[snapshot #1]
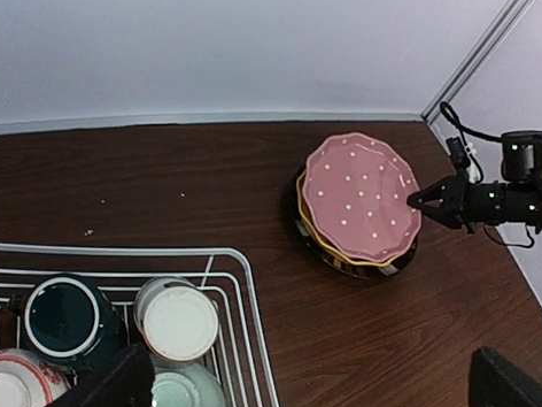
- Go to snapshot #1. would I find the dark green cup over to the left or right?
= left
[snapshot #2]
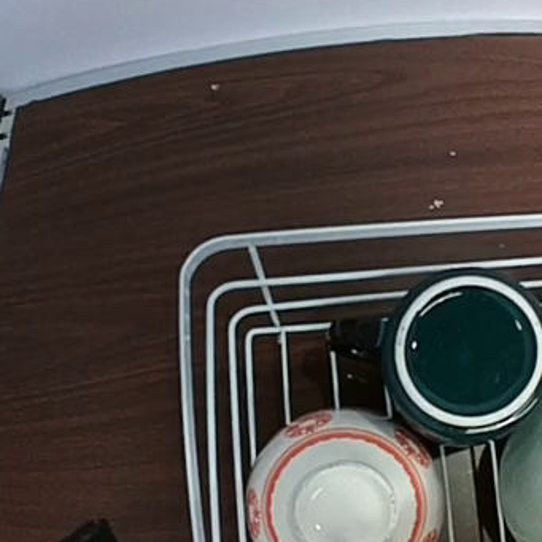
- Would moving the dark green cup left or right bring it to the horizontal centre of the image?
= left
